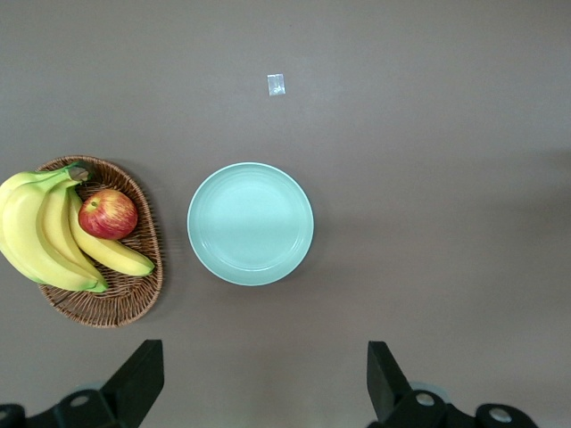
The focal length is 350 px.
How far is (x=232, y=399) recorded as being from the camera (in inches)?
24.71

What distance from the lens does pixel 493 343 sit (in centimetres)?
60.9

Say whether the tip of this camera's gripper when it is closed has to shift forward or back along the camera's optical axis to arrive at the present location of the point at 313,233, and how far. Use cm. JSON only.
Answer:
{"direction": "forward", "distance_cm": 40.6}

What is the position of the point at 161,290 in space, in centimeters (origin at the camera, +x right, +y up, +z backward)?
(-21.6, -12.3, -58.6)

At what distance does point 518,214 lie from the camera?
22.26 inches

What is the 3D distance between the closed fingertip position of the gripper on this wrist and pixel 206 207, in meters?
0.413

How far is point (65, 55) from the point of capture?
0.514m

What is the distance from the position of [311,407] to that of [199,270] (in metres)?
0.329

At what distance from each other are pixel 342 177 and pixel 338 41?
0.669 feet

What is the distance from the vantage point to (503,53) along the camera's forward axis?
20.38 inches

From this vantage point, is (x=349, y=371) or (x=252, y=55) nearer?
(x=252, y=55)

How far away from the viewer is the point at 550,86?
527 mm

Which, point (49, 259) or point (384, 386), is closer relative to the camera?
point (384, 386)

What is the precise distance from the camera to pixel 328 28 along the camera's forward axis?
0.510m

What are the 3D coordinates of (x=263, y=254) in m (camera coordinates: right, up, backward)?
(-0.040, -0.060, -0.570)

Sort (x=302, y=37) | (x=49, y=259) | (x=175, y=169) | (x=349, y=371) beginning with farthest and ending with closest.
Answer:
(x=349, y=371) > (x=175, y=169) > (x=302, y=37) > (x=49, y=259)

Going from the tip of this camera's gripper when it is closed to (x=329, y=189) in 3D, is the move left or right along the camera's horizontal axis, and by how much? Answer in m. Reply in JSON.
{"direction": "right", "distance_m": 0.077}

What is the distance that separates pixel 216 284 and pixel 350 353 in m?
0.266

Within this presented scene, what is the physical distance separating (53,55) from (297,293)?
1.735 feet

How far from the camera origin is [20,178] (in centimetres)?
44.8

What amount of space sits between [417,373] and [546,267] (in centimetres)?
28.7

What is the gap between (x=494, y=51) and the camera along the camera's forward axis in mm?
517

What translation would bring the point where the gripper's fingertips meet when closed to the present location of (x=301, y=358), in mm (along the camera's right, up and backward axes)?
(33, -187, -448)

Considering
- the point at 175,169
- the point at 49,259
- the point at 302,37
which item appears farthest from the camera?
the point at 175,169

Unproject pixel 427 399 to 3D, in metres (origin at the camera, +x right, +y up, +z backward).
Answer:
(0.042, -0.054, -0.102)

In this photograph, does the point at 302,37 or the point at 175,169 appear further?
the point at 175,169

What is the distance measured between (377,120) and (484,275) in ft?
1.056
